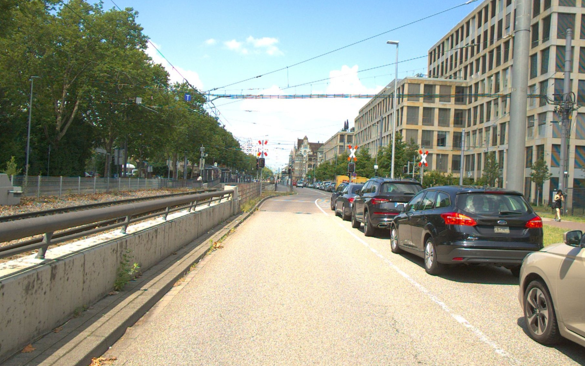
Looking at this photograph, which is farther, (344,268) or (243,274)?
(344,268)

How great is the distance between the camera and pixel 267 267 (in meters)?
8.75

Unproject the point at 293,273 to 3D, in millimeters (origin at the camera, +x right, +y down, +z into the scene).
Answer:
(18, 1384, 8447)

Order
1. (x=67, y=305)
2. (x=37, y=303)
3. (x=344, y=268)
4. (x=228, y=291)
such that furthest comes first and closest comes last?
(x=344, y=268) > (x=228, y=291) > (x=67, y=305) > (x=37, y=303)

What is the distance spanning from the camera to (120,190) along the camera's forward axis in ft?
123

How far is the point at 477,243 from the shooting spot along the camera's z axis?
26.3ft

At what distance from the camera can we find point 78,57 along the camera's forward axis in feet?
162

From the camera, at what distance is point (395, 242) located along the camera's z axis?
11639 millimetres

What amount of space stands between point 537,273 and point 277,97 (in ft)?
92.7

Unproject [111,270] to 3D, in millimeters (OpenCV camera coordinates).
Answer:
(-2113, 967, 6095)

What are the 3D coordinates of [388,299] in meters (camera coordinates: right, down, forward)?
(1.25, 1.44, 6.80)

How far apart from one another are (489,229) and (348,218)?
1313cm

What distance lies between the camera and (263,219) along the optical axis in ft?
66.9

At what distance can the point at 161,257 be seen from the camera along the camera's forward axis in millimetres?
8534

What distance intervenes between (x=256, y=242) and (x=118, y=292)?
6531mm

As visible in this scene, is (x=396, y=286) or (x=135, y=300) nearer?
(x=135, y=300)

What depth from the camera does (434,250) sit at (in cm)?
884

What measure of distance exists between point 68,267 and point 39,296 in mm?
583

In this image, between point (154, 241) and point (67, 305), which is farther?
point (154, 241)

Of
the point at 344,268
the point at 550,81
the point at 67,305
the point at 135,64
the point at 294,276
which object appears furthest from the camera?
the point at 550,81

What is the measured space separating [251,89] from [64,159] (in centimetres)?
2686

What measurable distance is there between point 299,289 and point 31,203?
19742 millimetres

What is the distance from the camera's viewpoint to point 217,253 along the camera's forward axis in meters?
10.5
